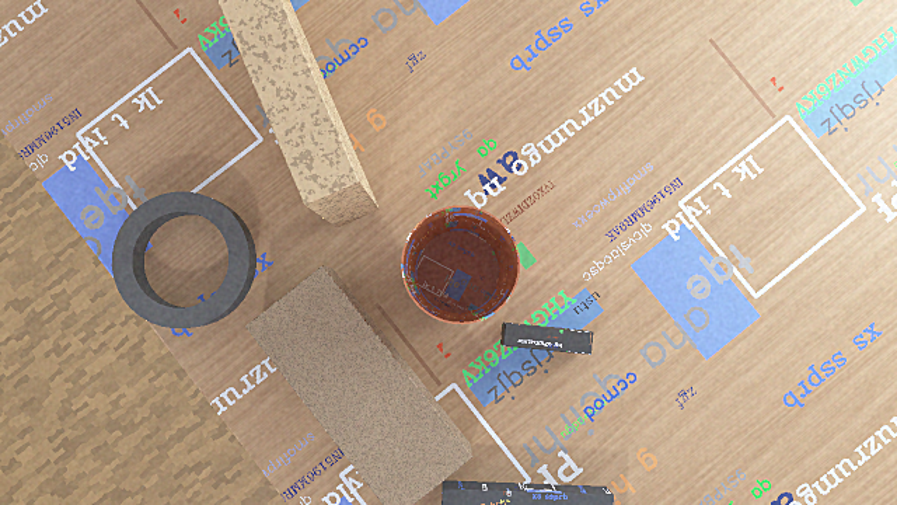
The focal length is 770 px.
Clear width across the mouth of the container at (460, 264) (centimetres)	8
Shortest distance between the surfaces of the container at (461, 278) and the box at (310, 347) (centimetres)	4
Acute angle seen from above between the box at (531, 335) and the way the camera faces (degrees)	87
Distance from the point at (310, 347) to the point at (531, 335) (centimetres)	17
